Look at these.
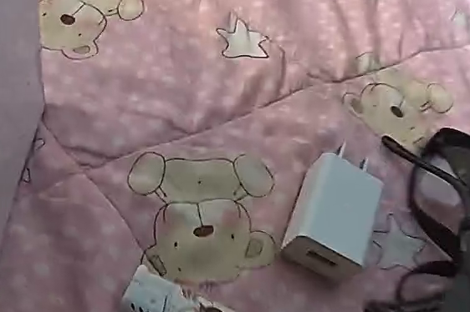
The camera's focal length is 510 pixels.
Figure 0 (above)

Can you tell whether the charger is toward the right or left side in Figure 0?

right

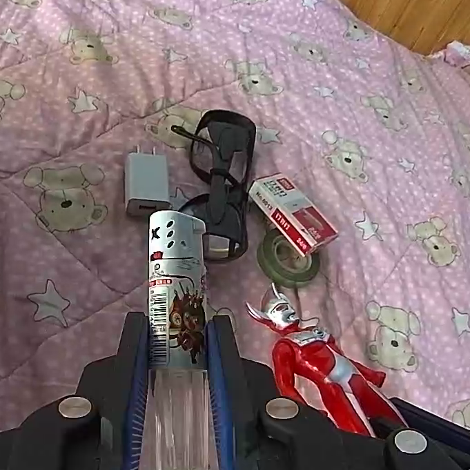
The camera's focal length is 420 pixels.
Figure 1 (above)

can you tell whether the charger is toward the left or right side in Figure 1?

left

